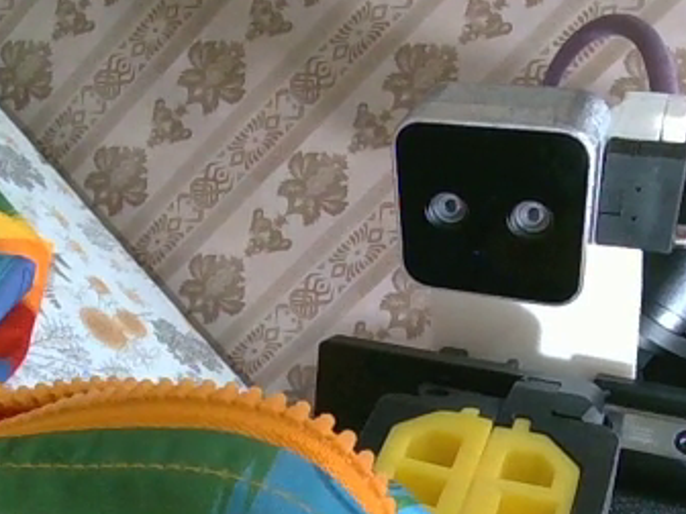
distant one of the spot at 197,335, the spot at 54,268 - the spot at 197,335
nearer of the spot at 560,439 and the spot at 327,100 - the spot at 560,439
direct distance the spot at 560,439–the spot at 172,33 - 689 millimetres
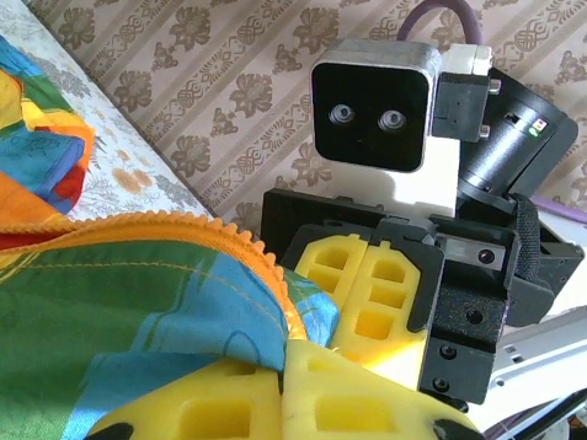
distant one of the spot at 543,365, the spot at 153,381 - the spot at 543,365
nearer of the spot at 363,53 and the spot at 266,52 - the spot at 363,53
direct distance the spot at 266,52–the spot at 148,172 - 250 millimetres
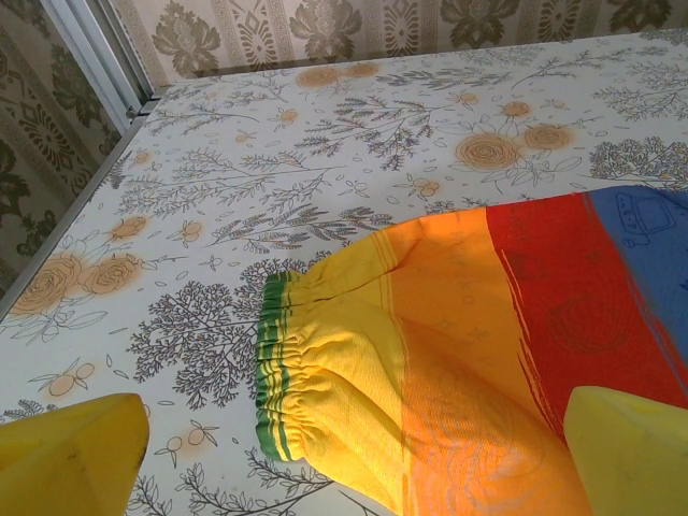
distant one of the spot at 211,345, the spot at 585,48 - the spot at 585,48
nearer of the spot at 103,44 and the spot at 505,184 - the spot at 505,184
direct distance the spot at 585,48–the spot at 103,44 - 432 millimetres
